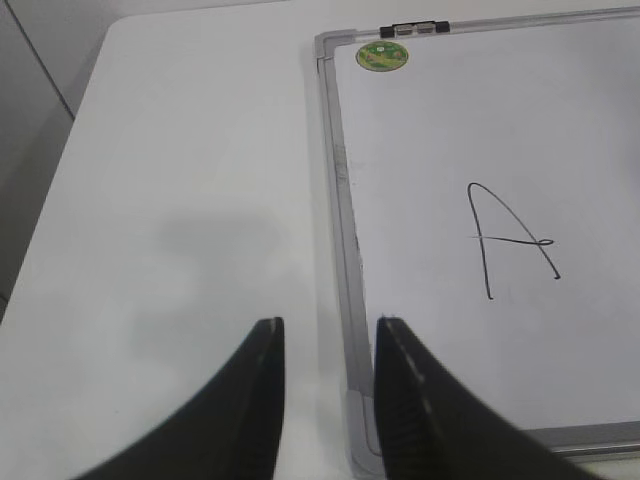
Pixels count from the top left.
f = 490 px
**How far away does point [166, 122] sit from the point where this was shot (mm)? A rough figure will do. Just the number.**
471

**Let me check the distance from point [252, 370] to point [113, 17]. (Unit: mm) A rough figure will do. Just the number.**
632

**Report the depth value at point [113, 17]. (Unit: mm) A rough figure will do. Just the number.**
604

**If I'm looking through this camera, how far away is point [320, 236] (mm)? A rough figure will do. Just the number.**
382

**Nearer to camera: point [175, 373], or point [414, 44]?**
point [175, 373]

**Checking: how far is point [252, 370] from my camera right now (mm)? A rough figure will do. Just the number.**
90

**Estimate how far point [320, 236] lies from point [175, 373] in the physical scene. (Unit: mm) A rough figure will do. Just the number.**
142

